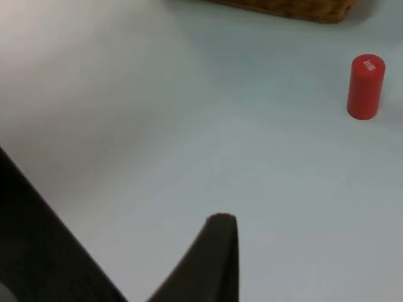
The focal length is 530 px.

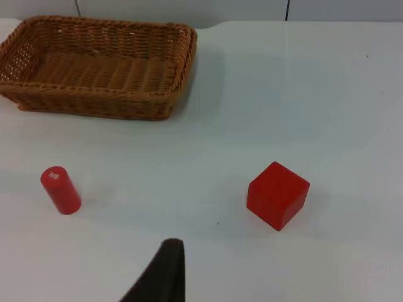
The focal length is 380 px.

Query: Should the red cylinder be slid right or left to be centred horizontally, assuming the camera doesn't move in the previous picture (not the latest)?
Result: left
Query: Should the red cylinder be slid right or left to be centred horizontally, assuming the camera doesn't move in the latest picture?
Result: right
